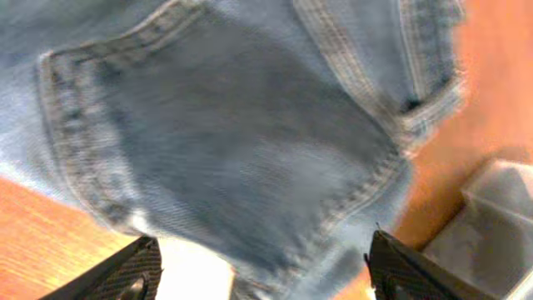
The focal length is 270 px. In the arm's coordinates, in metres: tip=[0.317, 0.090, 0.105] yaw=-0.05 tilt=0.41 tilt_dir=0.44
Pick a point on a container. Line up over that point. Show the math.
Container: pixel (500, 226)
Going straight down, the gripper lands at: (209, 157)
Error right in the image ≈ 0.293 m
Error up in the image ≈ -0.091 m
Image right, in the arm's axes = (cos(yaw), sin(yaw)) = (cos(-0.05), sin(-0.05)) = (0.999, -0.050)
Image up, in the arm's axes = (-sin(yaw), cos(yaw)) = (0.050, 0.999)
Move = error right · image right + error up · image up = 0.293 · (0.999, -0.050) + (-0.091) · (0.050, 0.999) = (0.288, -0.106) m
Target = tip + move = (0.317, 0.090) + (0.288, -0.106) = (0.605, -0.016) m
Distance to move = √(0.288² + (-0.106)²) = 0.307 m
Lined up before moving (within 0.02 m)? 0.307 ≥ 0.02, so no
